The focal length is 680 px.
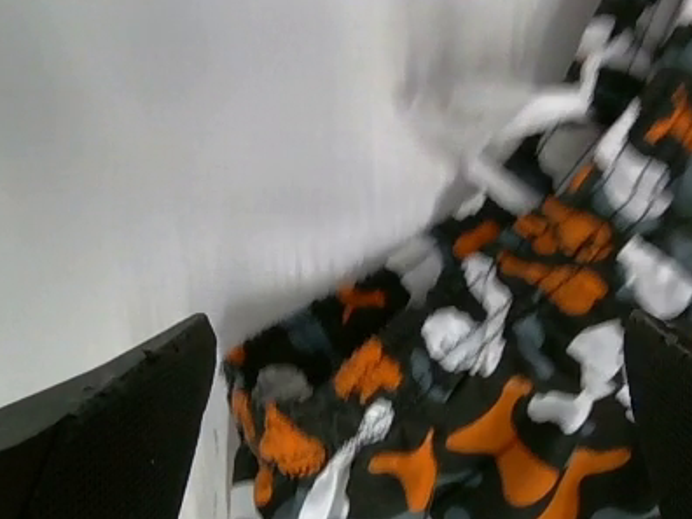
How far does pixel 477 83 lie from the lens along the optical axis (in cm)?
22.7

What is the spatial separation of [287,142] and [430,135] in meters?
0.047

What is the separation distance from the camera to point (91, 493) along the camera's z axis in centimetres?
10.2

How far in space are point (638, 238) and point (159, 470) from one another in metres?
0.181

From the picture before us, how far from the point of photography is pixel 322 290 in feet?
0.781

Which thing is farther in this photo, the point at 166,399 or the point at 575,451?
the point at 575,451

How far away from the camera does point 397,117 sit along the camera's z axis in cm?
22.6

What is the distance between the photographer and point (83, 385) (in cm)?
11.1

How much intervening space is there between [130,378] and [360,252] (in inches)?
5.11

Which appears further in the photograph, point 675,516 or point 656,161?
point 656,161

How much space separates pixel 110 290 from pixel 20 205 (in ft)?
0.119

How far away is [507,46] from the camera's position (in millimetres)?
225

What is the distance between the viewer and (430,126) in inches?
8.99

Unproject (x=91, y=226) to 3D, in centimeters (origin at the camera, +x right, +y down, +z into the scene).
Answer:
(-7.8, -1.0, 22.3)

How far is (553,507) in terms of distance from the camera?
10.34 inches

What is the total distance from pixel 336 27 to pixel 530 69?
0.067 meters

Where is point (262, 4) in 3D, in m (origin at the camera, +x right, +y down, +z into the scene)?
(-0.025, -0.077, 0.212)

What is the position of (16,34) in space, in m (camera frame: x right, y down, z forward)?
(-0.093, -0.064, 0.206)

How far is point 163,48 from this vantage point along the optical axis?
0.696 ft

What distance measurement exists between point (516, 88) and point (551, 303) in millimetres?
77
